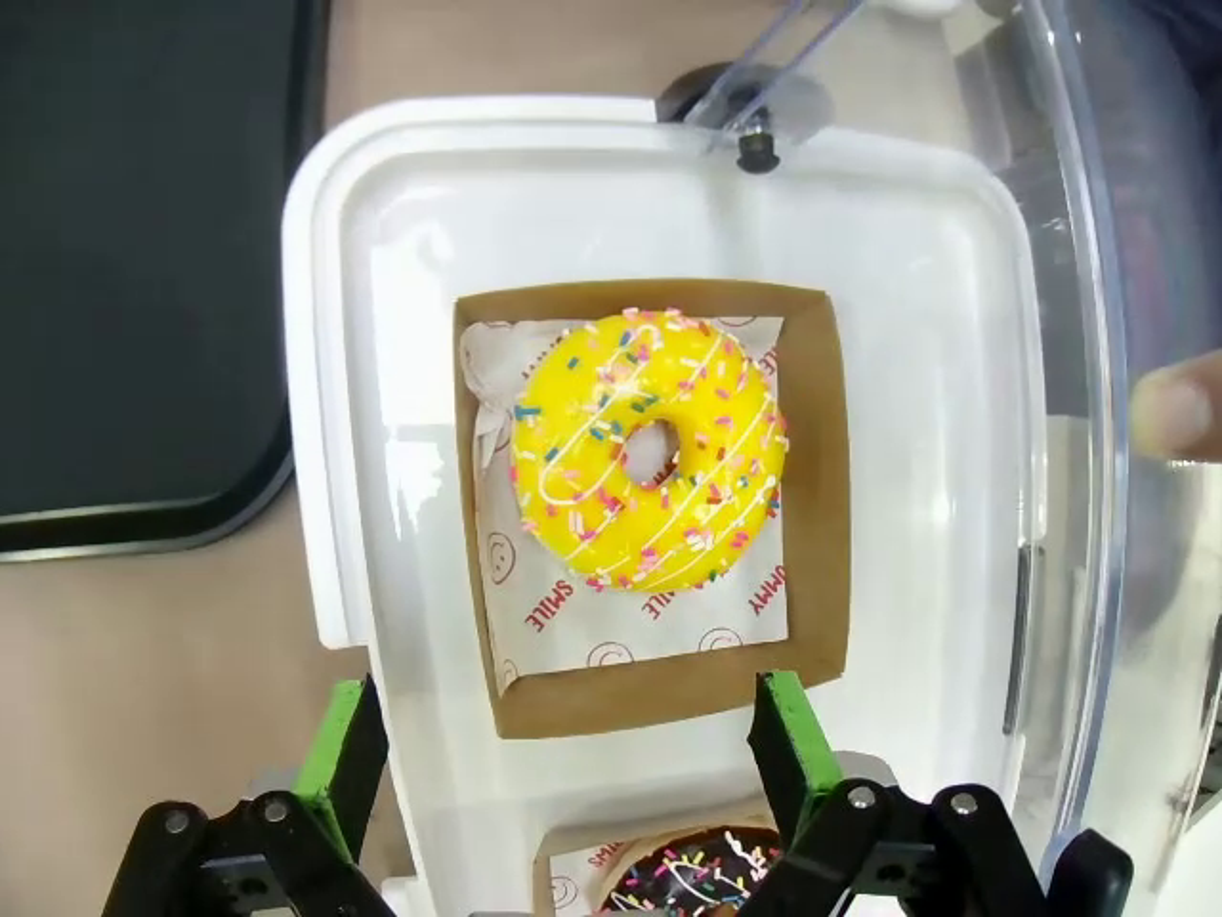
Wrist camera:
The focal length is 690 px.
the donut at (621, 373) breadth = 0.087 m
